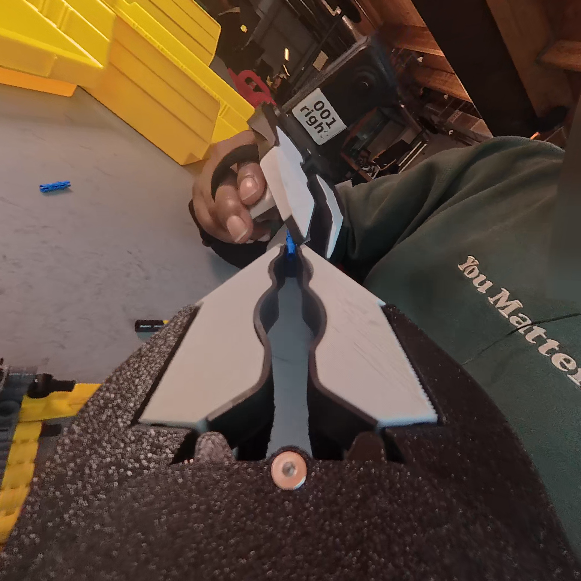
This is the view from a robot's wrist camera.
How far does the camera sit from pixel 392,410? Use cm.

6.7 centimetres

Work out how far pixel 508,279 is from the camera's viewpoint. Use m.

0.248 metres

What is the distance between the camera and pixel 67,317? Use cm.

17.4 centimetres

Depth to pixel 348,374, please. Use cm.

7.4 centimetres

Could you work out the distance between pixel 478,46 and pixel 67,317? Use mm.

4888 millimetres

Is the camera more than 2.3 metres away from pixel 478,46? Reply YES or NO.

YES

